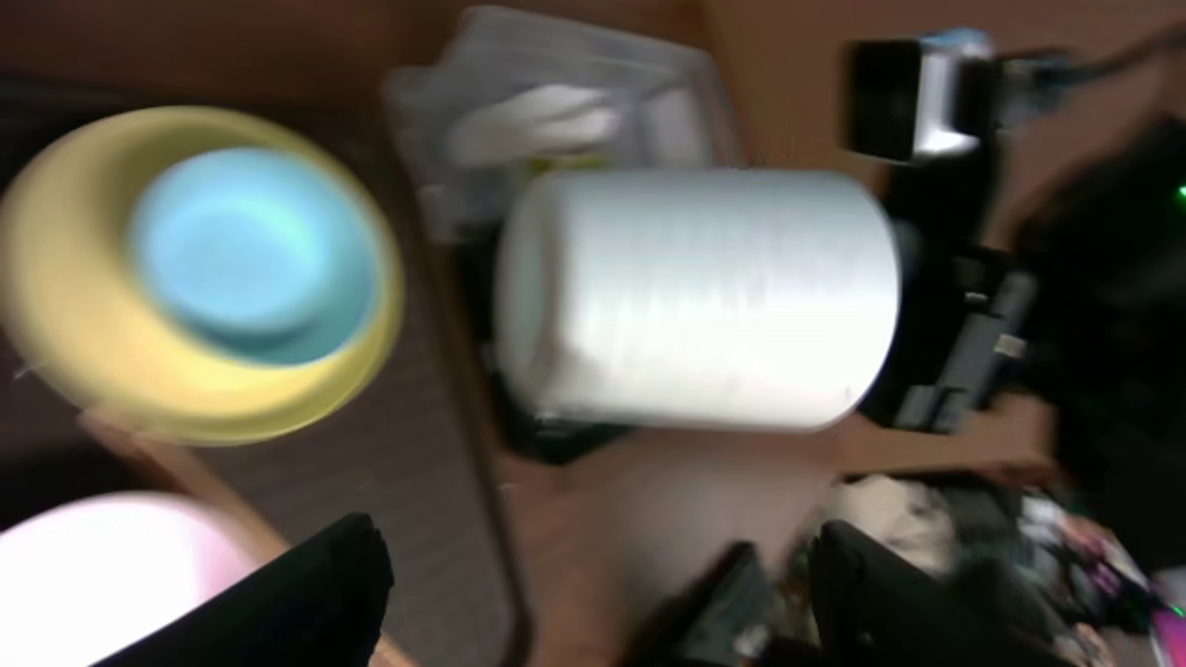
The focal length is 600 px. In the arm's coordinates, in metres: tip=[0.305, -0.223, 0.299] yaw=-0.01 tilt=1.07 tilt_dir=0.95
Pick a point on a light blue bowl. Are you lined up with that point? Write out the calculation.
Light blue bowl: pixel (252, 238)
Spot straight below the gripper: (149, 542)
Offset right in the image ≈ 0.014 m
Offset up in the image ≈ 0.168 m
Image right, in the arm's axes = (cos(yaw), sin(yaw)) = (cos(-0.01), sin(-0.01)) = (1.000, -0.010)
Image up, in the arm's axes = (-sin(yaw), cos(yaw)) = (0.010, 1.000)
Move = offset right * image right + offset up * image up = 0.014 * (1.000, -0.010) + 0.168 * (0.010, 1.000) = (0.016, 0.168) m
Target = tip + move = (0.305, -0.223) + (0.016, 0.168) = (0.321, -0.055) m
Length of the move = sqrt(0.016^2 + 0.168^2) = 0.169 m
Lined up (within 0.02 m)? 0.169 >= 0.02, so no
